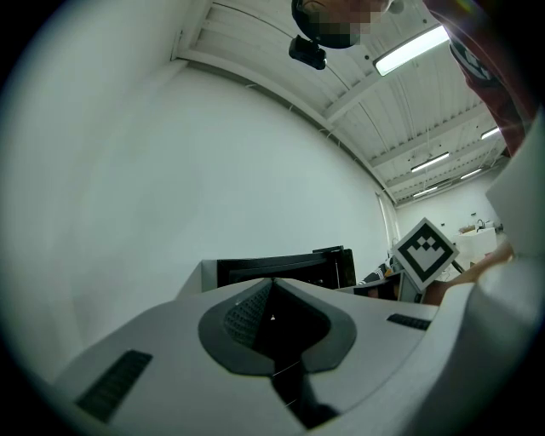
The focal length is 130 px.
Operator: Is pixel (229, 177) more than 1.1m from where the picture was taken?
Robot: no
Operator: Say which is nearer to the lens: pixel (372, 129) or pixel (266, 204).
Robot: pixel (266, 204)
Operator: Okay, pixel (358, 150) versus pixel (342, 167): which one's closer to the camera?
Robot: pixel (342, 167)
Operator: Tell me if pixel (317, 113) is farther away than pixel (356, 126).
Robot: no
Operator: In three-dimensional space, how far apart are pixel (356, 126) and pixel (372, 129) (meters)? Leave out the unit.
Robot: 0.44
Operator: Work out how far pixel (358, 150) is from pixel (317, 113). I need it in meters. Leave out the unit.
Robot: 1.82
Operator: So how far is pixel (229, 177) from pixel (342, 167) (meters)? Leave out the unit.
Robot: 1.96
